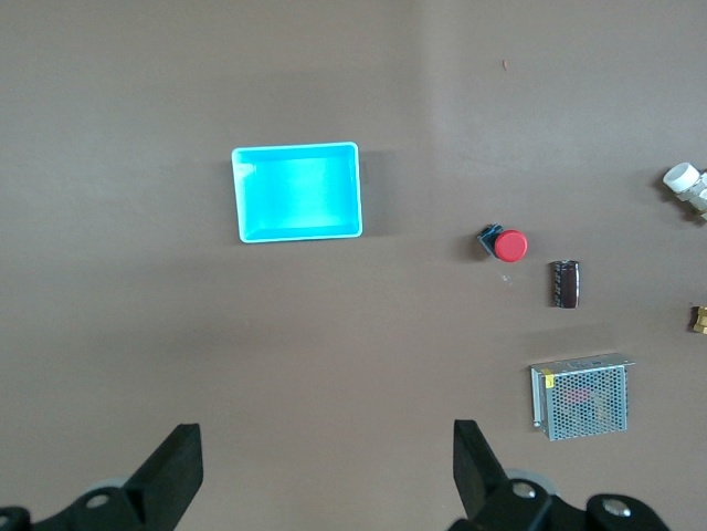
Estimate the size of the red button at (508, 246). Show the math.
Actual size ≈ 4.0 cm
Opposite edges: (494, 246), (527, 246)
Size in pixels = 527 − 494 = 33 px
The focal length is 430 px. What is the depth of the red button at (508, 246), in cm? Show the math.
Depth = focal length × actual size / size in pixels = 430 × 4.0 / 33 = 52.1 cm
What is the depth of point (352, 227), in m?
0.541
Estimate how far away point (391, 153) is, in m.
0.557
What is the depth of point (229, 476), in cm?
63.5
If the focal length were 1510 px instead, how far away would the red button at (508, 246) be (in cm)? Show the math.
Depth = focal length × actual size / size in pixels = 1510 × 4.0 / 33 = 183.0 cm
